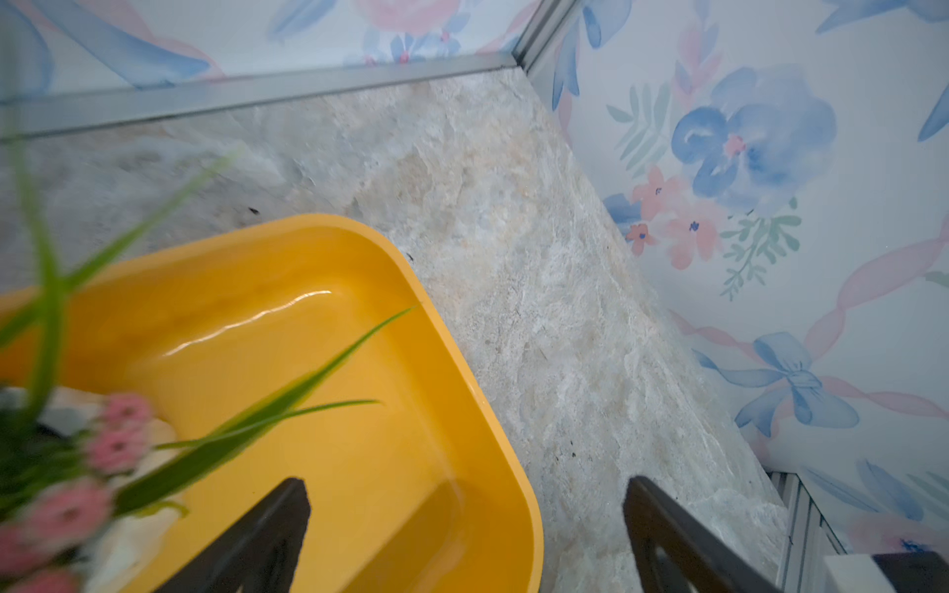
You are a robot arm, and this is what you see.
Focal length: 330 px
In the plane at right angles to the fingers, the tool must move to align with the long leaf @ (159, 215) by 20 cm left and 4 cm up.
Only counting the approach direction, the long leaf @ (159, 215) is forward of the fingertip plane by 15 cm.
